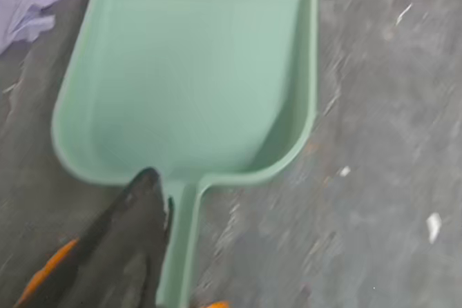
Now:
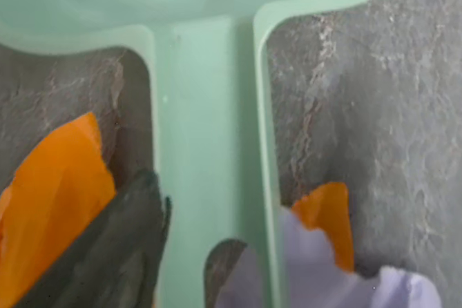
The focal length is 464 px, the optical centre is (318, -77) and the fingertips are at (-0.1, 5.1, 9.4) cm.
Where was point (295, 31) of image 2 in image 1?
[218, 204]
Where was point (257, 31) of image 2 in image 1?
[198, 188]
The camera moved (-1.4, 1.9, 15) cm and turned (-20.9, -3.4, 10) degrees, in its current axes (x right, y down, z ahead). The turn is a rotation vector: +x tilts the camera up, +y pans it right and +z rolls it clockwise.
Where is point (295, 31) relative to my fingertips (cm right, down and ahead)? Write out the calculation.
Same point in image 1: (218, 204)
Lens distortion: small, but non-square pixels can throw off triangulation
Depth by eye ≈ 14.2 cm
Right of the camera ≈ -0.7 cm
Down from the camera ≈ 3.1 cm
From the fingertips = (right, down, depth) − fingertips = (-0.7, 3.1, 14.2) − (-0.1, 5.1, 9.4) = (-0.6, -2.0, 4.8) cm
Between the fingers? no
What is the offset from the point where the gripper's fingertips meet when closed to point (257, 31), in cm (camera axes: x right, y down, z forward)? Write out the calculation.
Same point in image 1: (198, 188)
Lens distortion: small, but non-square pixels can throw off triangulation
Depth by eye ≈ 11.3 cm
Right of the camera = (x − centre x) × depth / focal length = (257 − 318) × 11.3 / 464 = -1.5 cm
Down from the camera = (y − centre y) × depth / focal length = (31 − (-77)) × 11.3 / 464 = 2.6 cm
From the fingertips = (right, down, depth) − fingertips = (-1.5, 2.6, 11.3) − (-0.1, 5.1, 9.4) = (-1.4, -2.5, 1.9) cm
Between the fingers? no
